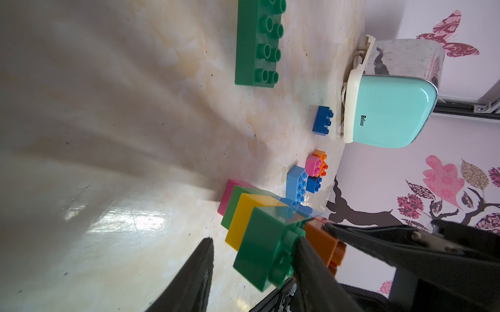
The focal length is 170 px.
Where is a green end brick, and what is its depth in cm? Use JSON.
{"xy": [261, 29], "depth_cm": 12.2}
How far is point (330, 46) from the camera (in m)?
0.306
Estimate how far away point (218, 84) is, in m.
0.126
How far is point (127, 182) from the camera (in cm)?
9.3
